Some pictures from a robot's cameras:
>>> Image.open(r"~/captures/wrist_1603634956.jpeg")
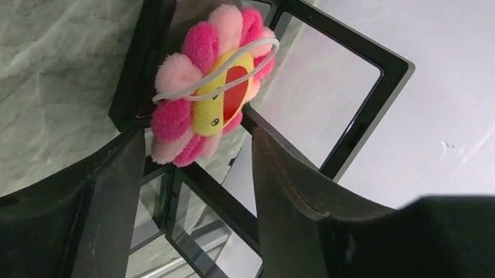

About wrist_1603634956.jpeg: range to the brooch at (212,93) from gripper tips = 1.8 centimetres
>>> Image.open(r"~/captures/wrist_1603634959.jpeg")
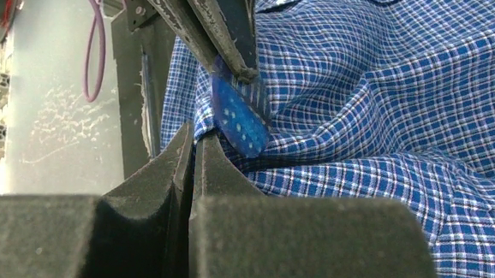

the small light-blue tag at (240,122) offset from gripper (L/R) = right by 1.7 centimetres
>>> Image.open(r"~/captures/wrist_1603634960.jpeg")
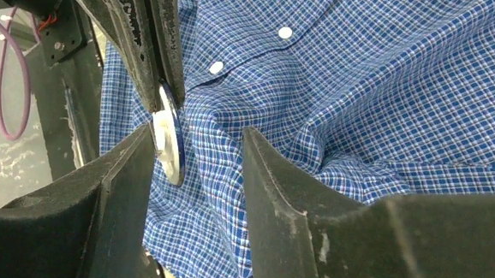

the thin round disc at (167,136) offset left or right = left by 1.0 centimetres
